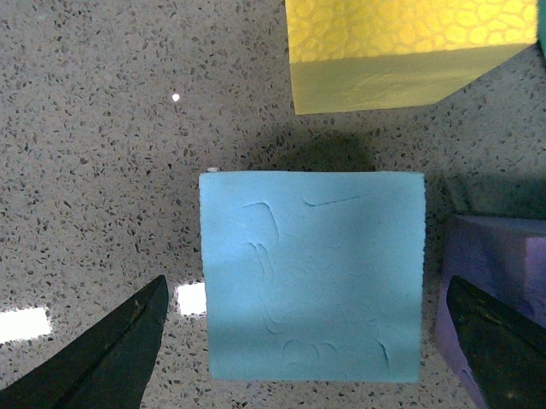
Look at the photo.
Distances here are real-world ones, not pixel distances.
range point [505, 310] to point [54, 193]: 17.4 centimeters.
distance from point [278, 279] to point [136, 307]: 3.6 centimeters.
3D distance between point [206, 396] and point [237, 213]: 10.9 centimeters.
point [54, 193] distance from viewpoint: 15.3 centimeters.
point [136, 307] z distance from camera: 8.2 centimeters.
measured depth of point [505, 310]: 8.2 centimeters.
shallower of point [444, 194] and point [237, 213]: Point [237, 213].
